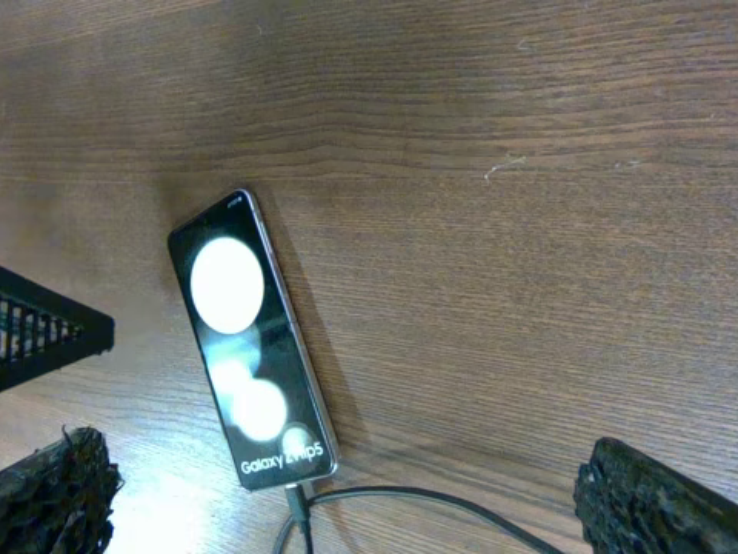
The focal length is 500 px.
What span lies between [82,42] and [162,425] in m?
0.28

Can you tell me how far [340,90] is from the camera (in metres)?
0.26

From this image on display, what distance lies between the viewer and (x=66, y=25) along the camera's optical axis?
357 mm

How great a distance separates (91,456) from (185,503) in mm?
275

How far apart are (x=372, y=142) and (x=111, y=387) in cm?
25.8

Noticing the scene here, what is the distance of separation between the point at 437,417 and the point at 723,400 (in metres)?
0.12

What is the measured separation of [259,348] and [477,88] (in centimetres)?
17.5

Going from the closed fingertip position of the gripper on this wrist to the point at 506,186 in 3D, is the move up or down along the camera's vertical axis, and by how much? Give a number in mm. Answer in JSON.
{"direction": "up", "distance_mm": 75}

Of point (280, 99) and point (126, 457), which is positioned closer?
point (280, 99)

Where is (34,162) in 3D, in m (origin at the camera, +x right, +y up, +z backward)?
(-0.264, 0.090, -0.381)

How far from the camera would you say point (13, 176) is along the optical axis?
395 millimetres

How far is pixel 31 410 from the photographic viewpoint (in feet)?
1.31

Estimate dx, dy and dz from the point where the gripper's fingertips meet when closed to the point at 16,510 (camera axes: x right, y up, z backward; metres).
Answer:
(-0.046, 0.002, 0.027)

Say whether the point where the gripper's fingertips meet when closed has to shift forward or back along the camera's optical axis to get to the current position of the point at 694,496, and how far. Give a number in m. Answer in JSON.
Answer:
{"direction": "back", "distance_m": 0.025}

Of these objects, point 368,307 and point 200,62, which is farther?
point 200,62

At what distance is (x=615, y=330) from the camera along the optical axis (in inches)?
8.24

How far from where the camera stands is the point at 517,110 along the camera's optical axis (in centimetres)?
22.2

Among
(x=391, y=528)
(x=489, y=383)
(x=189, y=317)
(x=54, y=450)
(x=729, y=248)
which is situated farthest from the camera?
(x=189, y=317)

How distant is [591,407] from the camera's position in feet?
0.70

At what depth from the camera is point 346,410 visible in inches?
10.54

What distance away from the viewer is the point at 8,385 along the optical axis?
191 millimetres

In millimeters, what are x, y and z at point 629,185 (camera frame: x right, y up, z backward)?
(106, 37, -205)

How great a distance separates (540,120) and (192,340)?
0.775 ft

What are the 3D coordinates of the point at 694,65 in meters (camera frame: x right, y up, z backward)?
(0.125, 0.081, -0.193)

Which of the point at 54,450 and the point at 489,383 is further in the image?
the point at 489,383

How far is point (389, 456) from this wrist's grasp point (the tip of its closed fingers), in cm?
17.3

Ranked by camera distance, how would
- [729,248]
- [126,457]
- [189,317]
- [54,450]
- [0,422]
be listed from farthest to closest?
[0,422]
[126,457]
[189,317]
[729,248]
[54,450]
